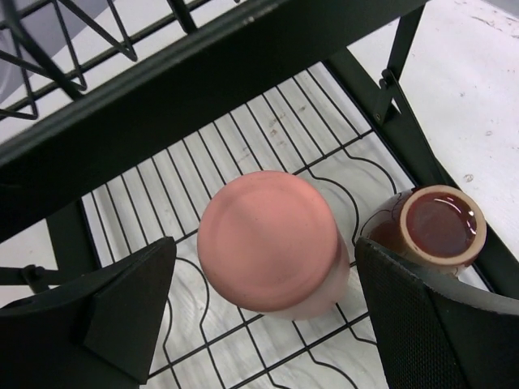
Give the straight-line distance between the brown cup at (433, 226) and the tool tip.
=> 8.9 cm
